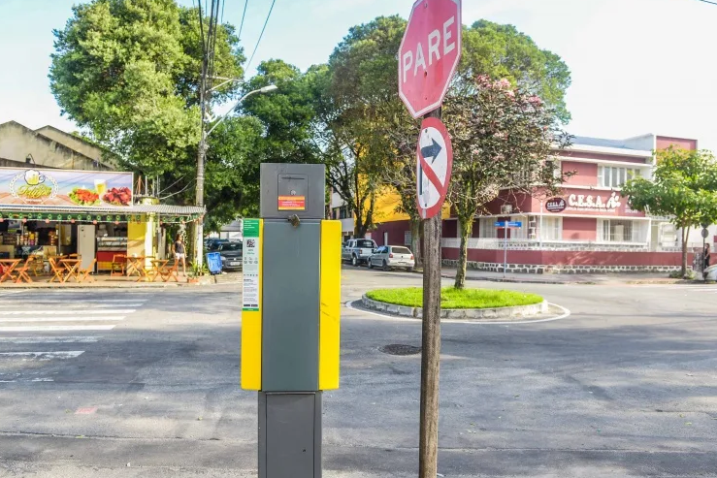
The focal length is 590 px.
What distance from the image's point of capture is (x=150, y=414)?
20.4ft

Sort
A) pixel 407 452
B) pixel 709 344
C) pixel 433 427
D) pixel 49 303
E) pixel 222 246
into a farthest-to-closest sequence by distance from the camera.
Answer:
pixel 222 246 → pixel 49 303 → pixel 709 344 → pixel 407 452 → pixel 433 427

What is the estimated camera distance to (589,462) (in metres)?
5.05

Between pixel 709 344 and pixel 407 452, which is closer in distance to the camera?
pixel 407 452

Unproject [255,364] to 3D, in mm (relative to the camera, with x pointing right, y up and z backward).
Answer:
(-578, -703, -3288)

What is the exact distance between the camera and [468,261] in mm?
35352

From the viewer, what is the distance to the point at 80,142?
110 feet

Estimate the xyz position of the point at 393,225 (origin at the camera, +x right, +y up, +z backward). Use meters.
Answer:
(2.99, 1.16, -50.32)

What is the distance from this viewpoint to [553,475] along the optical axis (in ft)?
15.5

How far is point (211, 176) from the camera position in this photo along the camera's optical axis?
28820mm

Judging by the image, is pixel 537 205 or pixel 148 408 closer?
pixel 148 408

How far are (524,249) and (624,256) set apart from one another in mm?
6047

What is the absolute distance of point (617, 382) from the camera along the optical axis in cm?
783

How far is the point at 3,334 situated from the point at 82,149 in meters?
25.5

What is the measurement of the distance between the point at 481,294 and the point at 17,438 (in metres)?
12.2

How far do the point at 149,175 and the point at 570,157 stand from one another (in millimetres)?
22808

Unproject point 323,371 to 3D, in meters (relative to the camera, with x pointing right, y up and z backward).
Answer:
(-0.20, -0.75, -3.31)

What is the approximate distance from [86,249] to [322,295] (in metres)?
24.3

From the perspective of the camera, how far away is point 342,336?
35.2 ft

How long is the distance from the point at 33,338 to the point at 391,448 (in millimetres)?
7655

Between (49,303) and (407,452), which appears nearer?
(407,452)

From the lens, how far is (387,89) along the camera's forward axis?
94.4 ft

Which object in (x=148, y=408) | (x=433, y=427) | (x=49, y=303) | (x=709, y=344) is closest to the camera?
(x=433, y=427)
